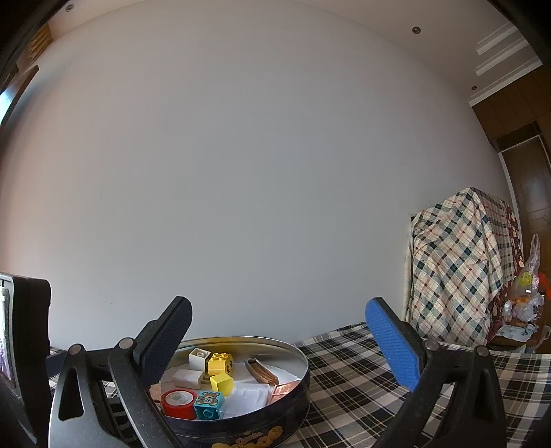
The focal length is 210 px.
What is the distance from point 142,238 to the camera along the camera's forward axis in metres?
0.391

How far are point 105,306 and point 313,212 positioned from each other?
21.48 inches

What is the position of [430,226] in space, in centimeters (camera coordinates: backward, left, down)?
(-55.1, -48.7, -2.8)

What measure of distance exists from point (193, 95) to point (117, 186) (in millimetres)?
295

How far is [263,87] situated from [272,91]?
0.091 feet

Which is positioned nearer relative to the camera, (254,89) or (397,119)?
(254,89)

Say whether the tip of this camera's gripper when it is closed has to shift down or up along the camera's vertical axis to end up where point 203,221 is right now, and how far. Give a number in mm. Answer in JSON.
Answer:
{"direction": "up", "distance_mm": 66}

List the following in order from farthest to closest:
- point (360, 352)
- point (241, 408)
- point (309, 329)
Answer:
point (309, 329) > point (360, 352) > point (241, 408)

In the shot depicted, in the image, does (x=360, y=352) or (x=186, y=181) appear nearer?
(x=360, y=352)

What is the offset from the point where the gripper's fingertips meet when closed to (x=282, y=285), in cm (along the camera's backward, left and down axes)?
(-33.4, -1.0, 7.3)

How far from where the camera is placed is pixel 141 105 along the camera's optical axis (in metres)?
0.389

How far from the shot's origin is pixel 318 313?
0.480 m

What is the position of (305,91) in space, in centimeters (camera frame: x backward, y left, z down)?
(-52.9, -8.3, -43.3)

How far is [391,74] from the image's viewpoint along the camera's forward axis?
0.688 m

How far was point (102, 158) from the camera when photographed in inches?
14.41

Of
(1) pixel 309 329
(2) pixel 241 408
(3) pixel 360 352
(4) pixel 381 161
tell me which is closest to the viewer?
(2) pixel 241 408

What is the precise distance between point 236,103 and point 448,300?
78.9 cm

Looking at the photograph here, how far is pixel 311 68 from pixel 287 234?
567 millimetres

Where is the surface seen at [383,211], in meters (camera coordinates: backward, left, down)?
(-0.571, -0.313, -0.070)

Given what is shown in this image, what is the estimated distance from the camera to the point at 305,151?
1.686 feet

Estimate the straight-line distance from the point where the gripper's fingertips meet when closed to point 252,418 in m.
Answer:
0.123

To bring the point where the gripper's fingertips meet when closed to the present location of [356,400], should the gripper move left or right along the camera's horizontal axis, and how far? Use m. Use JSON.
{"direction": "right", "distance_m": 0.102}

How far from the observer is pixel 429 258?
1.686 feet

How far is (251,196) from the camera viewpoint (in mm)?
465

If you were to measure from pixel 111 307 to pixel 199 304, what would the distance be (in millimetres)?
217

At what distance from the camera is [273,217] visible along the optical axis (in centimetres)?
47.5
